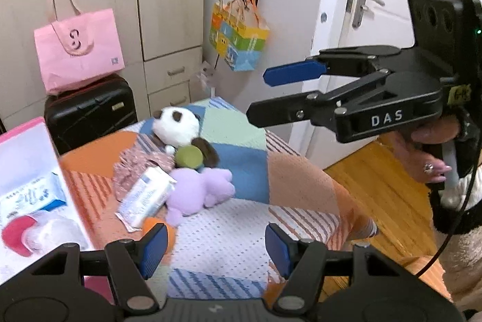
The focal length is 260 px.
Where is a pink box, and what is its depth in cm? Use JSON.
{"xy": [1, 142], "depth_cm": 29.2}
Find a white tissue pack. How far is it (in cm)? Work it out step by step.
Position in the image: (147, 200)
Edges: (124, 225), (166, 173)
Apparent size = √((166 - 124)² + (225 - 173)²) = 67 px
True size ≈ 9.0 cm
Distance = focal length × true size / apparent size = 260 × 9.0 / 67 = 34.9 cm
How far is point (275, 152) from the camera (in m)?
0.453
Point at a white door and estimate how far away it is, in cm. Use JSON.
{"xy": [375, 7], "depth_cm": 68.5}
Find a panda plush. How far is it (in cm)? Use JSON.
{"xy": [176, 125], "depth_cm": 40.2}
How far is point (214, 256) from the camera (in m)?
0.308
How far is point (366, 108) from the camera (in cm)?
11.4
